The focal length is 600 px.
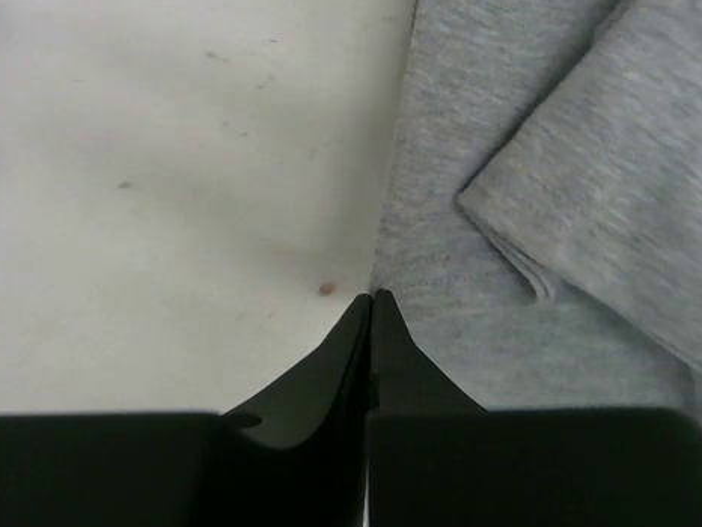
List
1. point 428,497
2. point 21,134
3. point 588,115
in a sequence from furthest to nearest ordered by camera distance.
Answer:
point 21,134 > point 588,115 > point 428,497

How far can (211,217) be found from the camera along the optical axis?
0.611ft

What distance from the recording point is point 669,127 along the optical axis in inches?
5.32

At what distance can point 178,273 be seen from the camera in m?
0.193

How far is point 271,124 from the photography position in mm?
176

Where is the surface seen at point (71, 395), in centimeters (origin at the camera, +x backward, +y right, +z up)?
(-21.0, -9.4, -4.4)

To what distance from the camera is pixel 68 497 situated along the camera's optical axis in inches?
1.30

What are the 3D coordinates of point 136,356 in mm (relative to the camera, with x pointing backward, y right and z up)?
(-203, -71, -30)

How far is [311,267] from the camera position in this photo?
0.187m

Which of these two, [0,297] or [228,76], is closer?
[228,76]

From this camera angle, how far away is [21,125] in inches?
7.28

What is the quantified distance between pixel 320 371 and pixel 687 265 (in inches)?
4.03

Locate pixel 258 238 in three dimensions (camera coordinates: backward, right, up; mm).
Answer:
(-186, -28, 8)

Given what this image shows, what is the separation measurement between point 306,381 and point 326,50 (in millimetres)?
109

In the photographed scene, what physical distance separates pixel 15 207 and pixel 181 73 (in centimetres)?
7.0

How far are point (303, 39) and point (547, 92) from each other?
70 millimetres

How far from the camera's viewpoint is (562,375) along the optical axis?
0.598 ft

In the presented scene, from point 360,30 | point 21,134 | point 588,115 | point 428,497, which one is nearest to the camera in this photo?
point 428,497

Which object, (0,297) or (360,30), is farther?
(0,297)

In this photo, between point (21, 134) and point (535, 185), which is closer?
point (535, 185)

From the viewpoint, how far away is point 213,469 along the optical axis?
0.035 m

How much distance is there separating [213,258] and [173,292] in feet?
0.059

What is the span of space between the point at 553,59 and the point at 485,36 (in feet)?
0.063
